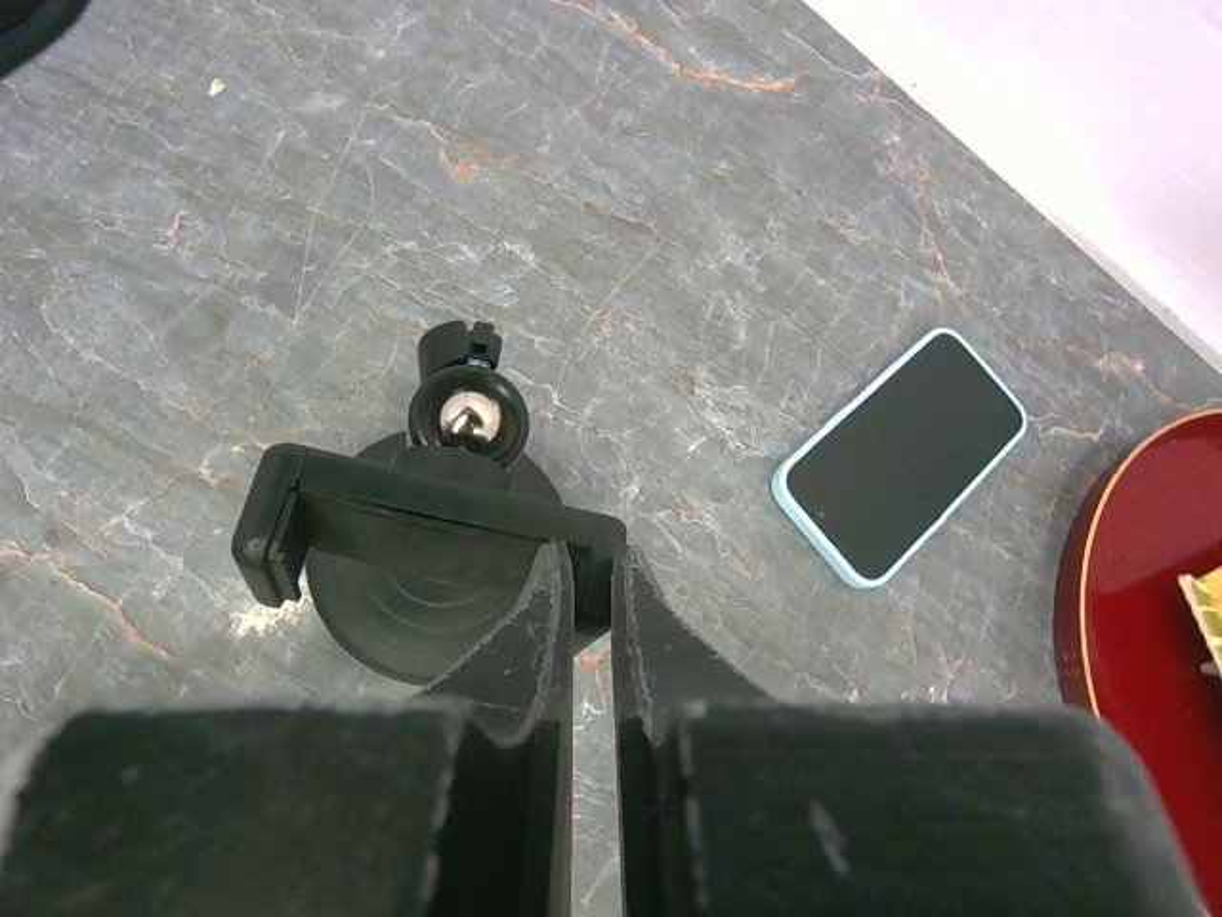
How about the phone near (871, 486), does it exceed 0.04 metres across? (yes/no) Yes.
